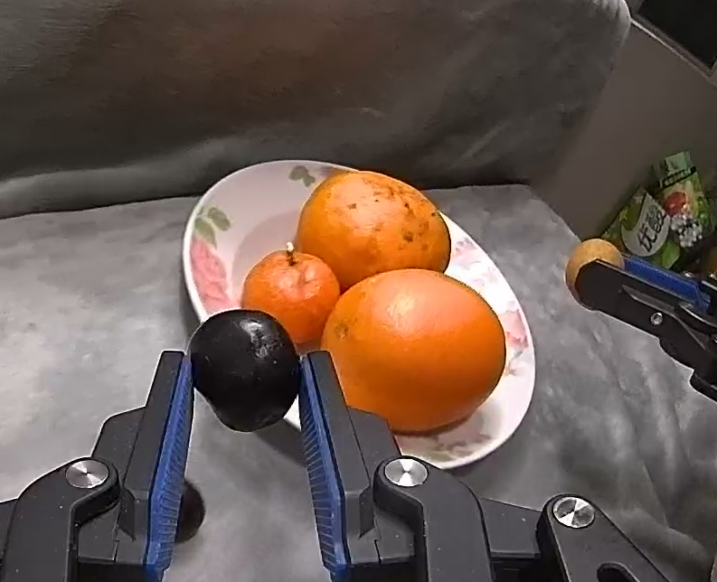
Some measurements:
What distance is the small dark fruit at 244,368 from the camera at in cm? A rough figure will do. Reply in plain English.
I'd estimate 12 centimetres.
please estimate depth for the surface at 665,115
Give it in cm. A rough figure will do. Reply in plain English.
Close to 61 centimetres.
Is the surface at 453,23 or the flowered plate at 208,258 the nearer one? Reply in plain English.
The flowered plate at 208,258 is closest.
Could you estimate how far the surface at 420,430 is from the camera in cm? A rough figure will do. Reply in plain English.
Depth: 22 centimetres.
